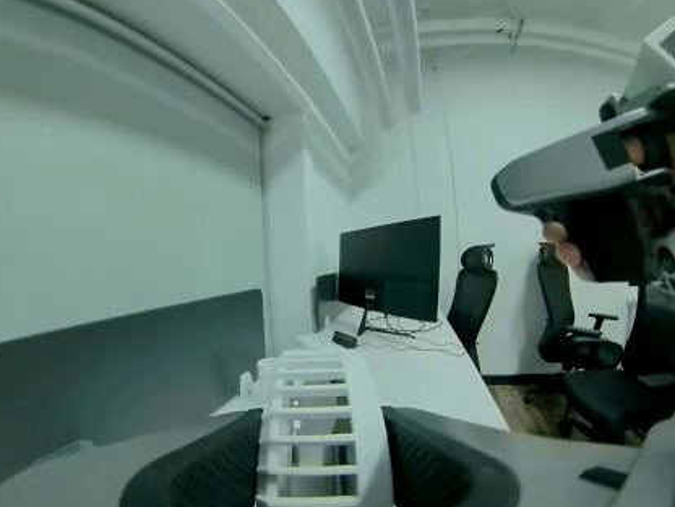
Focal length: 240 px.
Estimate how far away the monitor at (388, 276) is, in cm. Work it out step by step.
Physical size ≈ 36.0 cm
Edge pixels: (386, 314), (391, 224)
Size in pixels = sqrt((391 - 386)^2 + (314 - 224)^2) = 90 px
Depth = focal length * physical size / size in pixels = 240 * 36.0 / 90 = 96.0 cm
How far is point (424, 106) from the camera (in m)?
1.722
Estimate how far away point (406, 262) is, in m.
0.876
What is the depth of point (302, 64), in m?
0.886
